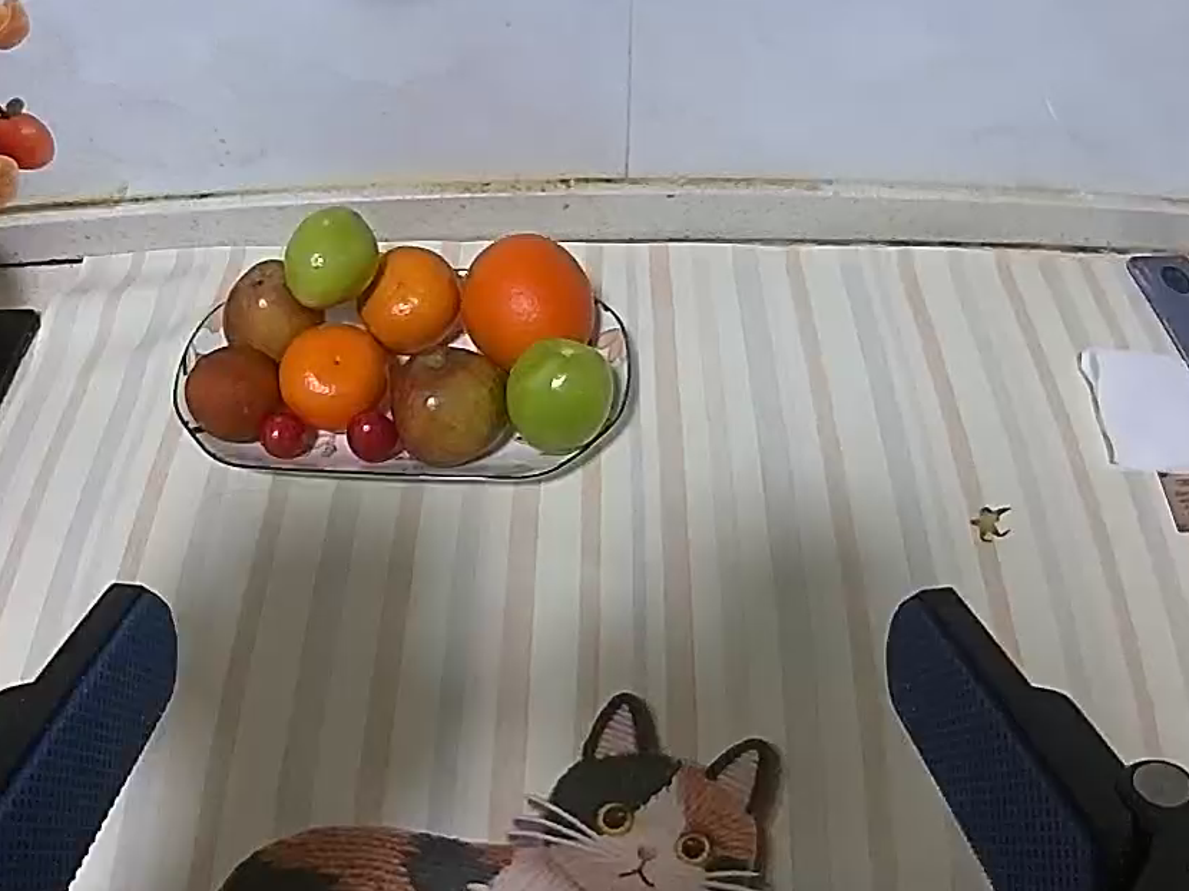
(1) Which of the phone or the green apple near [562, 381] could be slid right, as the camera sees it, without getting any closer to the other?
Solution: the phone
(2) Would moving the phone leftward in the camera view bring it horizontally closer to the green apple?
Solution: yes
